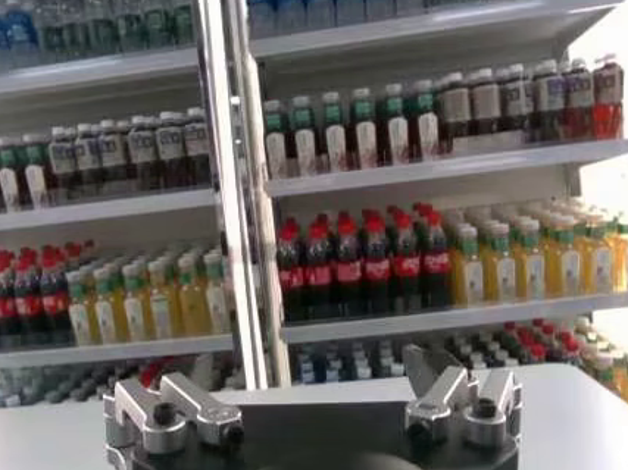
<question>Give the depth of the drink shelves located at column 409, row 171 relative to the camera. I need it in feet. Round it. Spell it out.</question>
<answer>Four feet.</answer>
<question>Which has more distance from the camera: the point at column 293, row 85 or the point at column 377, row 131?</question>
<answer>The point at column 293, row 85.</answer>
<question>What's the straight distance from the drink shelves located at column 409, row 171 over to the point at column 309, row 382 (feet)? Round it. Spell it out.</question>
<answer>Two feet.</answer>
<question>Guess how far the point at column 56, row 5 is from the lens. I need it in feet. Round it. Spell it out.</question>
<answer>Four feet.</answer>
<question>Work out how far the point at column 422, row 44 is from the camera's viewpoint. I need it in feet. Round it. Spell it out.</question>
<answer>Four feet.</answer>
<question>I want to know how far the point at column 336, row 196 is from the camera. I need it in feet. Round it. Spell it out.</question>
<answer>Five feet.</answer>
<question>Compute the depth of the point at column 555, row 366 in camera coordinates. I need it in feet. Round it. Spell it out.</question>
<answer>Two feet.</answer>
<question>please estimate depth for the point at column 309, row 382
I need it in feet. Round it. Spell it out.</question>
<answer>Four feet.</answer>
